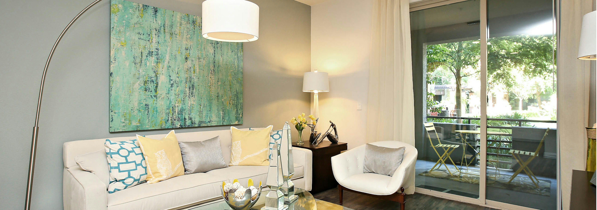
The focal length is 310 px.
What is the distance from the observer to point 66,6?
8.27 ft

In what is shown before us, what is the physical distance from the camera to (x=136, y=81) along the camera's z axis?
2.84m

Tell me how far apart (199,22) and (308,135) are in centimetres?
224

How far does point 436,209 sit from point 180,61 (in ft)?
9.74

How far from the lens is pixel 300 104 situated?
181 inches

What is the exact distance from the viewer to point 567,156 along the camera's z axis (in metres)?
2.70

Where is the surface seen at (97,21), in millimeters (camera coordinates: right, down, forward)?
(-1705, -708, 2660)

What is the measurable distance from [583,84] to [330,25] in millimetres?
2860

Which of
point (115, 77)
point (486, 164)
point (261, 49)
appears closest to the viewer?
point (115, 77)

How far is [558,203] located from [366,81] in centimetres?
228

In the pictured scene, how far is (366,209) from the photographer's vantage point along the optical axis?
10.3ft

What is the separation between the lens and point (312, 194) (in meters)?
3.66

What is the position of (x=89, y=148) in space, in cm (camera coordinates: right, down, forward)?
(-165, 34, 248)

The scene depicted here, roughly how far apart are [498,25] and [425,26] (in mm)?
745

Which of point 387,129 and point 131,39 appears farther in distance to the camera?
point 387,129

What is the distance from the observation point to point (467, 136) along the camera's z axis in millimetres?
3420

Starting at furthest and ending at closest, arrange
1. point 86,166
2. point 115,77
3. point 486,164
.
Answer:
point 486,164, point 115,77, point 86,166

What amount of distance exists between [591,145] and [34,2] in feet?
14.4

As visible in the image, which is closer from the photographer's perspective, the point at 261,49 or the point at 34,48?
the point at 34,48

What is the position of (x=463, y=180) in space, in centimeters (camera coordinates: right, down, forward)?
(182, 83, 346)

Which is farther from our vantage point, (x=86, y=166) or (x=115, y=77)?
(x=115, y=77)

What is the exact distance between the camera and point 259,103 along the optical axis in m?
4.02

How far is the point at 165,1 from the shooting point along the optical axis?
122 inches
